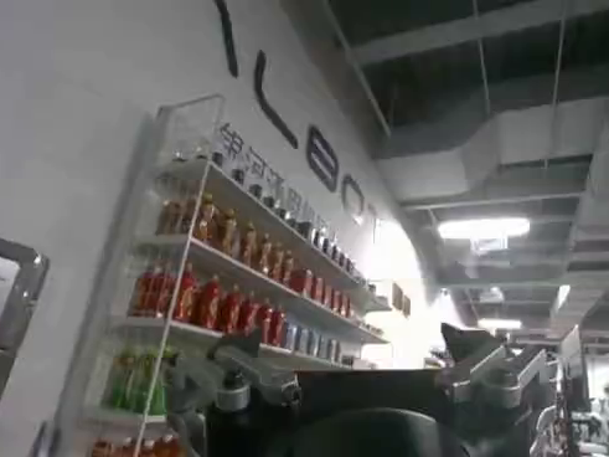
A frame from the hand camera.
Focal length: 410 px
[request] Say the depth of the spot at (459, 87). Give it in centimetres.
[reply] 448.9 cm.
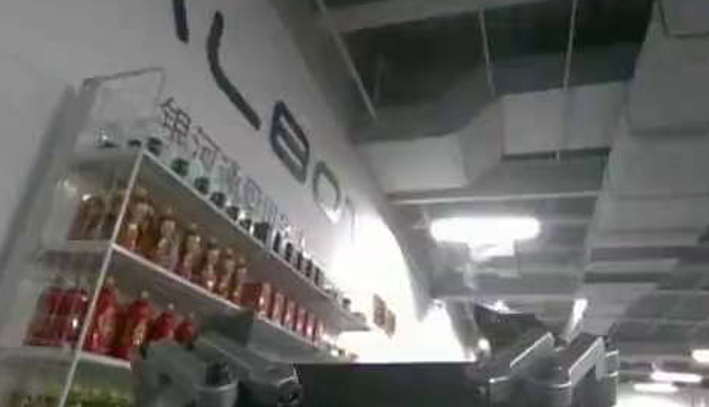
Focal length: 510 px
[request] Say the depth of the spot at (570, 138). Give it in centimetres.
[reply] 491.9 cm.
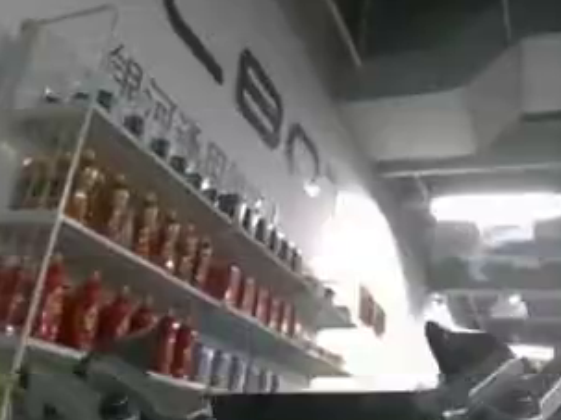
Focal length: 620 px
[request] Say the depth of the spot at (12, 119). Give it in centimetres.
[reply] 173.4 cm.
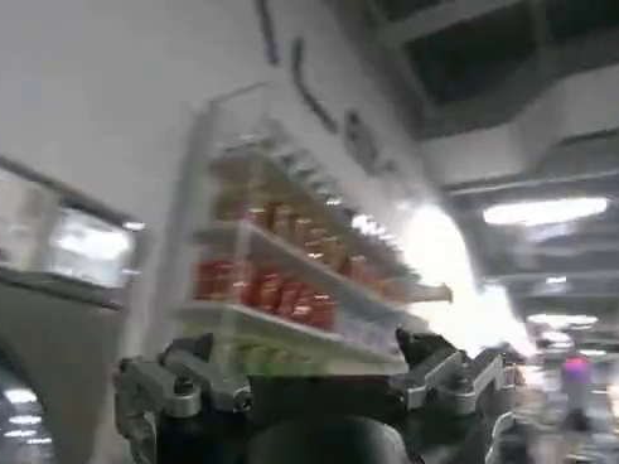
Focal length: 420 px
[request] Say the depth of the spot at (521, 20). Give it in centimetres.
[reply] 393.4 cm.
